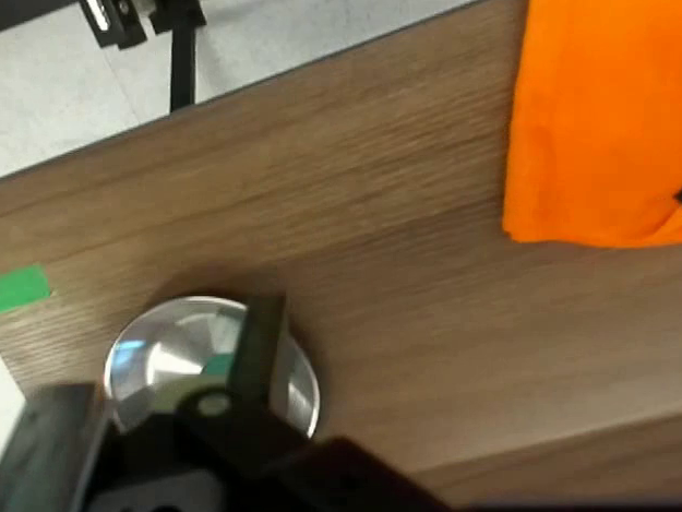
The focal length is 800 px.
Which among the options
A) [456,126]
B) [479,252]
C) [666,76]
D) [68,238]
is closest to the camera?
[666,76]

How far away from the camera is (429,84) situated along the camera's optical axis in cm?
44.3

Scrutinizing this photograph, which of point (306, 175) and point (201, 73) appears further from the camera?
point (201, 73)

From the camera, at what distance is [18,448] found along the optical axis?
10.6 centimetres

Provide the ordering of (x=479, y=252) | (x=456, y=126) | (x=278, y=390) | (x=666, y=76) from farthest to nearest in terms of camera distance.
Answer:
(x=479, y=252)
(x=456, y=126)
(x=666, y=76)
(x=278, y=390)

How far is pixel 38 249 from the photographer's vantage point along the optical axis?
517 mm

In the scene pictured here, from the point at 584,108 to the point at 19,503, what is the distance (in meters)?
0.385

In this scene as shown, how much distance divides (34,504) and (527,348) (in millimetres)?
436

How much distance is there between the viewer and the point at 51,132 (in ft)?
4.057

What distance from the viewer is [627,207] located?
444mm

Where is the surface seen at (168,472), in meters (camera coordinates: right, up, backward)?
(-0.024, -0.030, -0.112)

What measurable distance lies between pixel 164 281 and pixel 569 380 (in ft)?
0.872

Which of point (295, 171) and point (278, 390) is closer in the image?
point (278, 390)

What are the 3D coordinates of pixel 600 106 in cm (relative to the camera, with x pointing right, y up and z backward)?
(13.9, 8.0, -42.3)

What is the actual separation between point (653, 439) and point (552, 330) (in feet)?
0.341

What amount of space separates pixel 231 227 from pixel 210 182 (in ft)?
0.101

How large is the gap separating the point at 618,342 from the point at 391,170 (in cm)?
17.8

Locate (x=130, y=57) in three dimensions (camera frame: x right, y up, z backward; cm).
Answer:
(-30.7, 29.1, -117.7)

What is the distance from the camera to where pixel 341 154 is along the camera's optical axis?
466 mm

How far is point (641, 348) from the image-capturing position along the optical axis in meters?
0.493

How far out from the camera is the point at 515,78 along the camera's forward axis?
1.422ft

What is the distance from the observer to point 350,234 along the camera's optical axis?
0.487 meters

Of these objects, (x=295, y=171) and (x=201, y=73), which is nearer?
(x=295, y=171)
